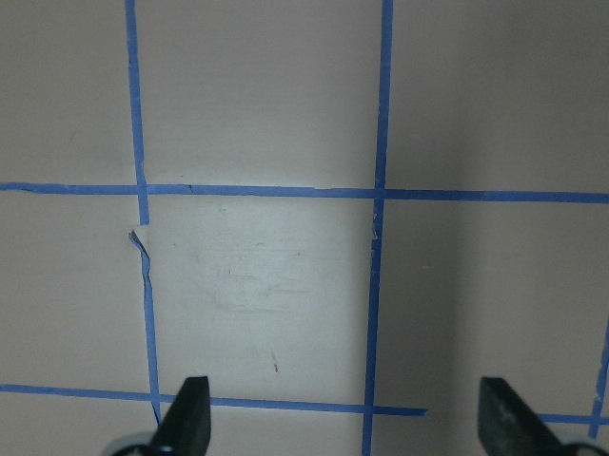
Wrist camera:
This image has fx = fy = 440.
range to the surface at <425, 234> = 43.7 centimeters
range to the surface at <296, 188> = 43.6 centimeters
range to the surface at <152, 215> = 45.3 centimeters
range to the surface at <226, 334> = 47.5 centimeters
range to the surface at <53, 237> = 46.5 centimeters
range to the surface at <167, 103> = 42.7 centimeters
